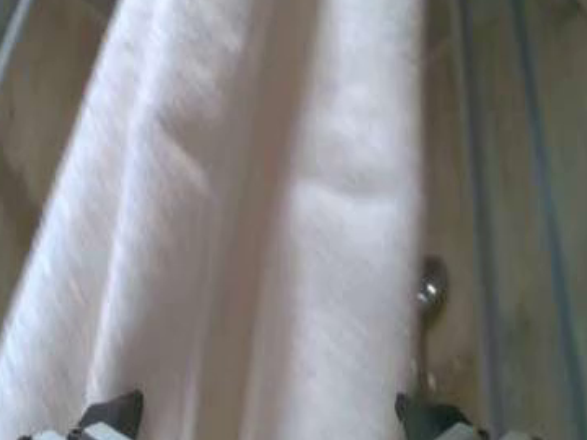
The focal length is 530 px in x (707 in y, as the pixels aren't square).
Operator: How far would I have to move to get from the point at <390, 83> to the point at <338, 44> in a straight line in millimeters?
Robot: roughly 43 millimeters
Operator: Where along the depth axis is the point at <408, 46>, counting from the camera in millimeters?
Robot: The depth is 362 millimeters.
Operator: Of the point at <437, 328> and the point at <390, 83>, which sits deeper in the scene?
Robot: The point at <437, 328> is the more distant one.
Operator: Please compare the point at <338, 44> and the point at <2, 268> and say which is nearer to the camera.
Robot: The point at <338, 44> is nearer the lens.
Operator: If I'm looking through this camera, how far away is the point at <51, 87> in millimeters?
Robot: 1093 millimeters from the camera.
Operator: Range to the point at <442, 313> in millimeters?
Robot: Depth: 986 millimeters.
